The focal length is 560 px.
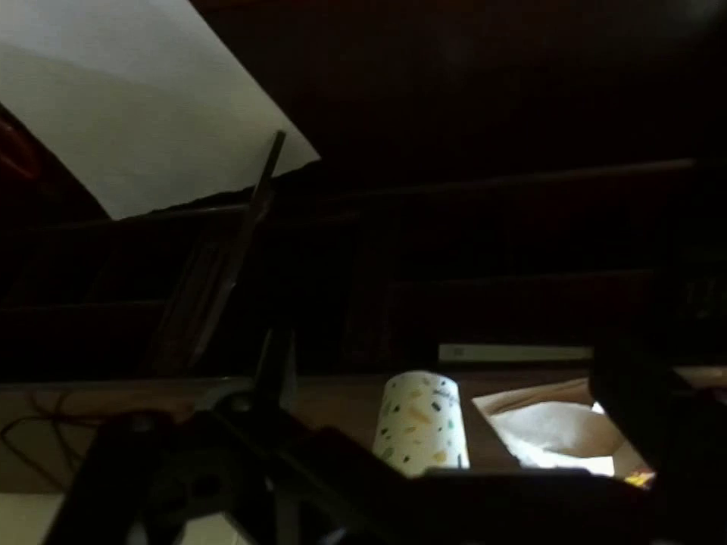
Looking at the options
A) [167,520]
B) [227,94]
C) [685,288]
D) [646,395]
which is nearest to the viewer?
[167,520]

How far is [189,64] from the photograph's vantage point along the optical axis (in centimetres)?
54.8

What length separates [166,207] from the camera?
693 mm

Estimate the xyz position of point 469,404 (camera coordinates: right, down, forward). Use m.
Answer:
(0.089, 0.112, 0.473)

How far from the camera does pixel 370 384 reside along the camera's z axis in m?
0.473

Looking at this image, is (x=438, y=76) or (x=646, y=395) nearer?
(x=646, y=395)

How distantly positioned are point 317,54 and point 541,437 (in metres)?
0.408

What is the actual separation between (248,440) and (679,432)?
0.256 feet

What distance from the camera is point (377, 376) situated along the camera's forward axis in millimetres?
469

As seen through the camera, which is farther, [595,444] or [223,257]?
[223,257]

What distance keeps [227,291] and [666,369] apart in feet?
1.591

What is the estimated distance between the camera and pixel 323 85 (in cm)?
55.4

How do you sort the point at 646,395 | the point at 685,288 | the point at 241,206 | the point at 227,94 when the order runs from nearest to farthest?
the point at 646,395, the point at 685,288, the point at 227,94, the point at 241,206

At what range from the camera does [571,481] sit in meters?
0.095

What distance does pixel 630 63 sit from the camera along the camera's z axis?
51.1 cm

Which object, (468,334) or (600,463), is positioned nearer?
(600,463)

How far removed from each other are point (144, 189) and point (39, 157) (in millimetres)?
125

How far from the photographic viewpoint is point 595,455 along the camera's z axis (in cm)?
51.0

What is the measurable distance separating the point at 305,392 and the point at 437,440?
0.473ft

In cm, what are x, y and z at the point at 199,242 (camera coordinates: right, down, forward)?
(-19.8, -3.6, 66.2)

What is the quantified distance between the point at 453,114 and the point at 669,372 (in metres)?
0.472

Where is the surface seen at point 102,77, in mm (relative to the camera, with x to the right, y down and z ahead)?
(-270, -201, 566)

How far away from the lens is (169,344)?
55.2cm
